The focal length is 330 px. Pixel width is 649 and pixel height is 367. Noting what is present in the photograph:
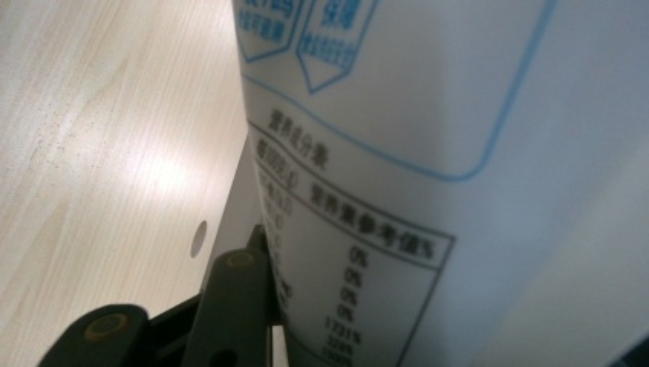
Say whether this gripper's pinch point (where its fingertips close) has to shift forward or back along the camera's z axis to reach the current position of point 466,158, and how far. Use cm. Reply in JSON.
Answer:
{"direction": "back", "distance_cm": 6.3}

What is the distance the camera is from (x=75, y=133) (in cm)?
17.7

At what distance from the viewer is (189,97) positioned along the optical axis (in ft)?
1.00

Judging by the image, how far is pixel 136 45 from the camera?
20.5 centimetres

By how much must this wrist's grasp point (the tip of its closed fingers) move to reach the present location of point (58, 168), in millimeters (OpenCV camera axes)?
(-147, -14, 60)

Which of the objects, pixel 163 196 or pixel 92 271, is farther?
pixel 163 196

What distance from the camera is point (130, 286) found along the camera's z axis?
1.007 ft

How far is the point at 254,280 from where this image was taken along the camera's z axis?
0.07m

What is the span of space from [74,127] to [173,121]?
117mm

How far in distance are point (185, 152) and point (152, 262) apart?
11.7 centimetres

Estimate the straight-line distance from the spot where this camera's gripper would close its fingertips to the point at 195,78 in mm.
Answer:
254

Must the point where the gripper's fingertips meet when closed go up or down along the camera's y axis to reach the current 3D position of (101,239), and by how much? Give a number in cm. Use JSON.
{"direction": "down", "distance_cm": 3.3}

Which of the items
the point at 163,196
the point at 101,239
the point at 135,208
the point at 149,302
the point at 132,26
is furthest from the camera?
the point at 149,302

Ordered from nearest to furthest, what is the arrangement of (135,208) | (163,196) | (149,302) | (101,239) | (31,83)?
(31,83), (101,239), (135,208), (163,196), (149,302)

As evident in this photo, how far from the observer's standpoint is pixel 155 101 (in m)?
0.25

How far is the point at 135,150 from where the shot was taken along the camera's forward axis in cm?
24.2

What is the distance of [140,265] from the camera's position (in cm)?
31.2

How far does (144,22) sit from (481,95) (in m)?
0.23

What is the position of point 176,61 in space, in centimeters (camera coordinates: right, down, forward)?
(-11.7, -9.6, 26.3)

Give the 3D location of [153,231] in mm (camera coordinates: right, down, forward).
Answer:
(-164, 47, 319)

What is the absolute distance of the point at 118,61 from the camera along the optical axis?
0.19 metres

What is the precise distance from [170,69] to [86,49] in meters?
0.09

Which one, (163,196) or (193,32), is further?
(163,196)

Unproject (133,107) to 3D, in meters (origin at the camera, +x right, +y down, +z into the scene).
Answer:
(-0.128, -0.051, 0.222)

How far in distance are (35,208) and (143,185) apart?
0.11 m
